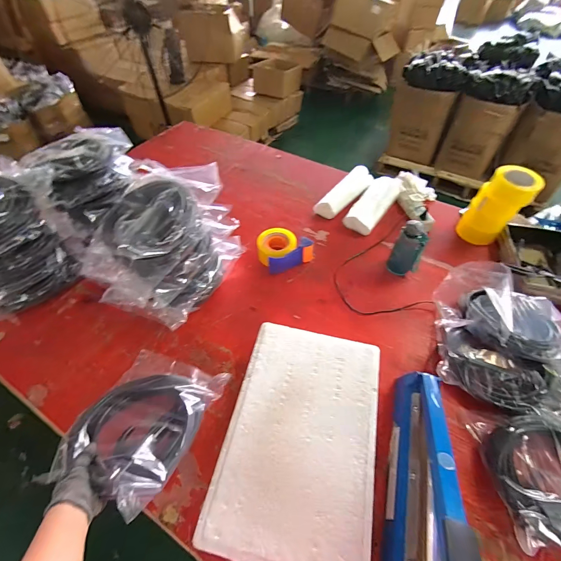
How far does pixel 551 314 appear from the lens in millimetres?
695

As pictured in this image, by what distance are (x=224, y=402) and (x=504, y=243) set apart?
3.026 ft

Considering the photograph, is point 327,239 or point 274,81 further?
point 274,81

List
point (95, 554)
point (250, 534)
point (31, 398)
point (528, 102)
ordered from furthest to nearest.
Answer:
point (528, 102), point (95, 554), point (31, 398), point (250, 534)

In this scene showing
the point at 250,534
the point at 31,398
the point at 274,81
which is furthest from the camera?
the point at 274,81

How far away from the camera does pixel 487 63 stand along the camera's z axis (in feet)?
5.821

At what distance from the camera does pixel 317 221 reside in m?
1.026

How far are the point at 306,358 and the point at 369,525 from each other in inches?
11.86

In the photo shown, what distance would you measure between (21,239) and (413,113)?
2.175 meters

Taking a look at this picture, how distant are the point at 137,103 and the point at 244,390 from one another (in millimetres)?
2106

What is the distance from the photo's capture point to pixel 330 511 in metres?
0.509

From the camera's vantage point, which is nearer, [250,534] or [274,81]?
[250,534]

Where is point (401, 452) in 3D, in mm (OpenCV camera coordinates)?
(230, 329, 571)

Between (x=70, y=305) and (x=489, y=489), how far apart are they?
3.417 feet

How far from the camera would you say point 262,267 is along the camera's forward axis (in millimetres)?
901

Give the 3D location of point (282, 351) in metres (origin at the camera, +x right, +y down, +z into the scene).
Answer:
(0.005, 0.161, 0.677)

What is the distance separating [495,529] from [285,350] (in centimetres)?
49.0

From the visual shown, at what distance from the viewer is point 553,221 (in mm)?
952

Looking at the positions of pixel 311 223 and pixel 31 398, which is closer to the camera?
pixel 31 398

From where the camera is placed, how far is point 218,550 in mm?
471

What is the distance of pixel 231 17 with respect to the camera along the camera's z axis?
2114mm

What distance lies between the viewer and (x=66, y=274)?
2.678ft

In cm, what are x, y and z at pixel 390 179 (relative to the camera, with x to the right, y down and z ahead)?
(40.2, -36.9, 109.4)
